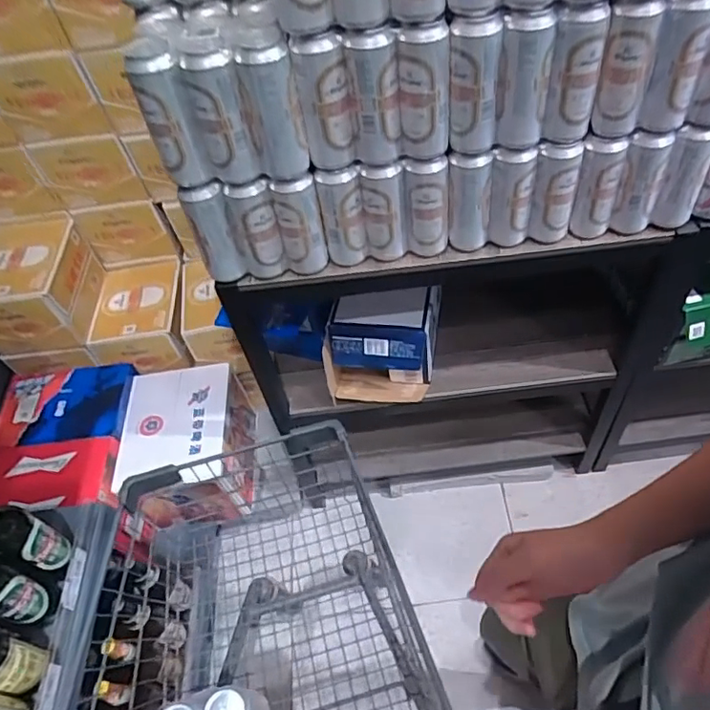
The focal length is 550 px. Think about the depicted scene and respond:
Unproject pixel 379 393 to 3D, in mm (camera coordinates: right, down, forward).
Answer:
(59, 90, 1231)

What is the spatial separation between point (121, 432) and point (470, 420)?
93.9cm

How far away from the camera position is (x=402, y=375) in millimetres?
1255

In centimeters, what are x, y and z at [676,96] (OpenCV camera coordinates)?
(45.9, -36.4, 78.2)

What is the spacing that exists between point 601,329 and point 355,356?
641mm

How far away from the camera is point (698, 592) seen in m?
0.380

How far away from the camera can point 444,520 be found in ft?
5.108

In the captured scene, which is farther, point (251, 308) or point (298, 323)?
point (298, 323)

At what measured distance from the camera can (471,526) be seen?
154.3 cm

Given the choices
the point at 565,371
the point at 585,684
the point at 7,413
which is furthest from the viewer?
the point at 7,413

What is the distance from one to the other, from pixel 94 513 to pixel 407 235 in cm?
78.4

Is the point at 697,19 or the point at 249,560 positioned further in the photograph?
the point at 249,560

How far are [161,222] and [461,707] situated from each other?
1446mm

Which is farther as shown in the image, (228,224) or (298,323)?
(298,323)

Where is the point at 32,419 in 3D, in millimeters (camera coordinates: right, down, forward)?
(-811, 172, 1458)

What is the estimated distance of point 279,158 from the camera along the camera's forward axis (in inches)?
31.95

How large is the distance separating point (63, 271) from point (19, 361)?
0.259 m

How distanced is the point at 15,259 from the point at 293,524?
3.147 ft

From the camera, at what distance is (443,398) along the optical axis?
1.251 m

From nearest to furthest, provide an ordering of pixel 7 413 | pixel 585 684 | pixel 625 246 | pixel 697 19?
pixel 585 684
pixel 697 19
pixel 625 246
pixel 7 413

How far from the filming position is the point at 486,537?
1523 mm

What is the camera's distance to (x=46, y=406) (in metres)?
1.456

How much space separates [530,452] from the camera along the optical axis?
59.24 inches
